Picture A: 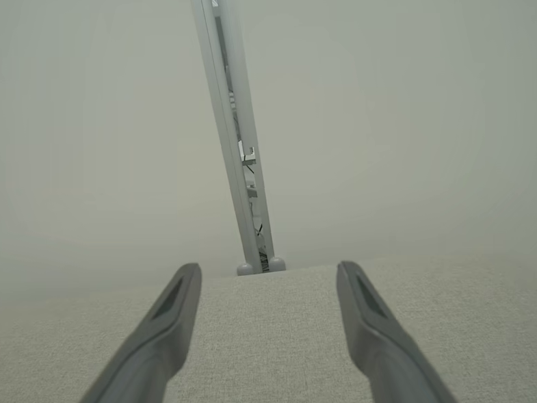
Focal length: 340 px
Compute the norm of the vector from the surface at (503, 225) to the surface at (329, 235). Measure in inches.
approximately 15.1 inches

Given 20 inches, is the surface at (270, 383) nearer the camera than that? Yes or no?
yes

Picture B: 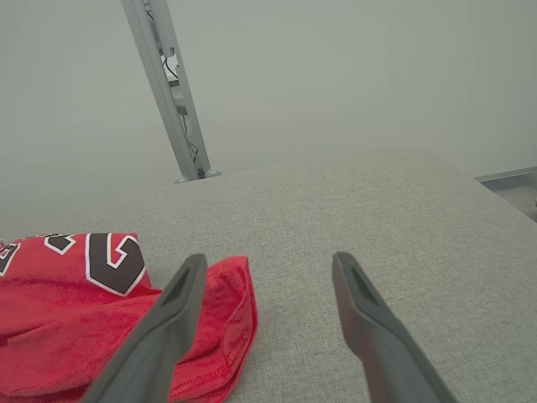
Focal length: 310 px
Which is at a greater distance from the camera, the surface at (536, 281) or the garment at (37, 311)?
the surface at (536, 281)

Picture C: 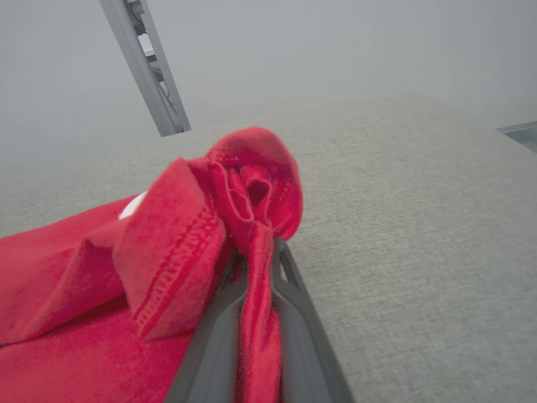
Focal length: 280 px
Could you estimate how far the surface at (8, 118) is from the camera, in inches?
approximately 21.2 inches

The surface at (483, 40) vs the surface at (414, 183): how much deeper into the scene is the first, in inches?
approximately 15.9 inches

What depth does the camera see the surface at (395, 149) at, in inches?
approximately 9.2 inches

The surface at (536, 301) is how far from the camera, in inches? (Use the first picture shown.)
approximately 13.7 inches

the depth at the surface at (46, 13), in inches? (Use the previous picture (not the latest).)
approximately 22.0 inches

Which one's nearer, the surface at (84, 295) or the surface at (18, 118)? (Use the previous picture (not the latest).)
the surface at (84, 295)

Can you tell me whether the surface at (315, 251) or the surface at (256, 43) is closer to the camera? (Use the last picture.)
the surface at (315, 251)

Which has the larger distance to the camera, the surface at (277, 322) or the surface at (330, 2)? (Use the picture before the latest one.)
the surface at (330, 2)

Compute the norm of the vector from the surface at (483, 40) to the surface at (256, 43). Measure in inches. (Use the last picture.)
approximately 18.8 inches

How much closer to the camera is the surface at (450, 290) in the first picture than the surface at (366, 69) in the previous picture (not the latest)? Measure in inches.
12.1 inches

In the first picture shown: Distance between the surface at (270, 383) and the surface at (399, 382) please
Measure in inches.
approximately 9.7 inches

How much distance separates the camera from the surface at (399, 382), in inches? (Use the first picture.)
approximately 2.6 inches

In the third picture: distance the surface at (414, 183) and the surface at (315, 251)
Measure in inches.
approximately 3.6 inches

